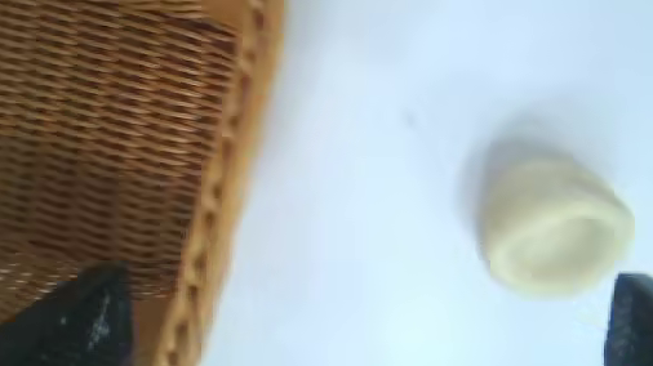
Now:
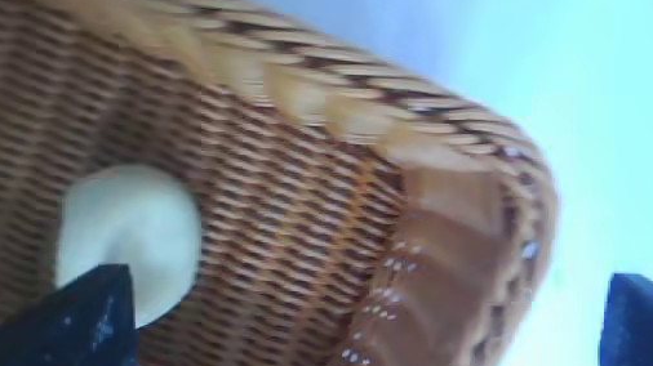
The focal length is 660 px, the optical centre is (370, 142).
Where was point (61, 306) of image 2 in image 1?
on the gripper
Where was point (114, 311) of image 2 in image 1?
on the gripper
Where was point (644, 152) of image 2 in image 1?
out of view
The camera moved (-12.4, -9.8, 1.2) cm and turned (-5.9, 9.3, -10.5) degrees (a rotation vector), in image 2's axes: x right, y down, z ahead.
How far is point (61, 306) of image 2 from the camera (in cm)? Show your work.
Same point in image 1: it moves with the camera, so can't triangulate
Estimated depth ≈ 9.8 cm
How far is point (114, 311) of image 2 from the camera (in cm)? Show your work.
Same point in image 1: it moves with the camera, so can't triangulate
Estimated depth ≈ 11.1 cm
